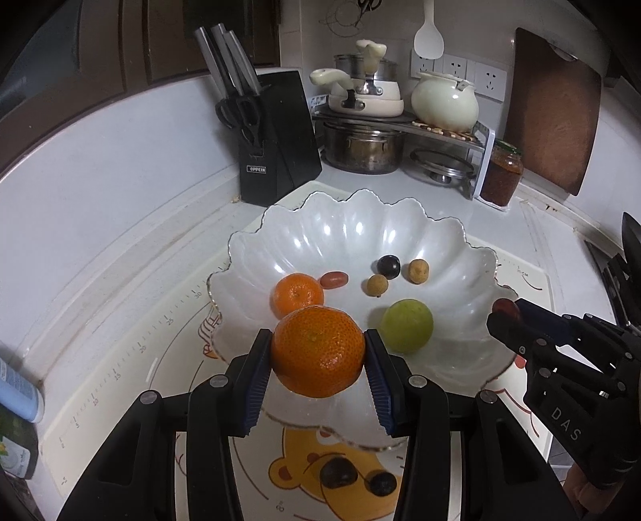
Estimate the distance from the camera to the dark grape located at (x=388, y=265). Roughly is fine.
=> The camera is 27 cm from the dark grape located at (x=388, y=265).
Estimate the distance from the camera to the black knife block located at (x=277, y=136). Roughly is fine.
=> The camera is 33 cm from the black knife block located at (x=277, y=136).
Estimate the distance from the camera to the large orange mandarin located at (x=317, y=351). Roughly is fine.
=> The camera is 10 cm from the large orange mandarin located at (x=317, y=351).
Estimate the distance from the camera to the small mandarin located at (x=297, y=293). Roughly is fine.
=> The camera is 22 cm from the small mandarin located at (x=297, y=293).
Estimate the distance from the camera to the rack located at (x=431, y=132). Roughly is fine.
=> The camera is 40 cm from the rack located at (x=431, y=132).
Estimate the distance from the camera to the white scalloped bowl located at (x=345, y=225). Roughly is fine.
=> The camera is 31 cm from the white scalloped bowl located at (x=345, y=225).
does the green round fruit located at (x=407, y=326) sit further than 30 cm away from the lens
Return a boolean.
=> False
